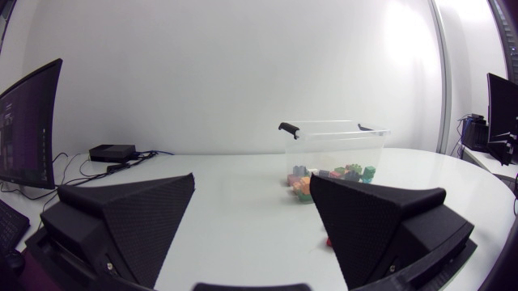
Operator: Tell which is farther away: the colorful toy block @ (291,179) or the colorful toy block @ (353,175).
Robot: The colorful toy block @ (291,179).
